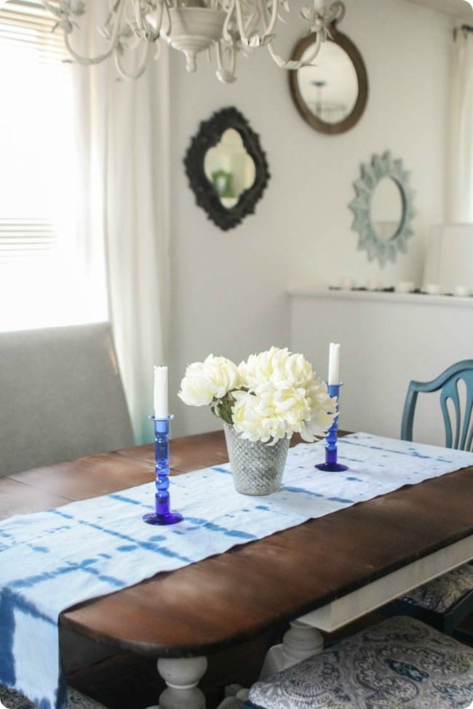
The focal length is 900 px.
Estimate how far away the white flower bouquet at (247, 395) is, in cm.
197.1
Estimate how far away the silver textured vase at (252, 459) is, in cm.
204.1
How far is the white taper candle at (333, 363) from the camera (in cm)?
232.2
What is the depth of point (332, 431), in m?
2.342
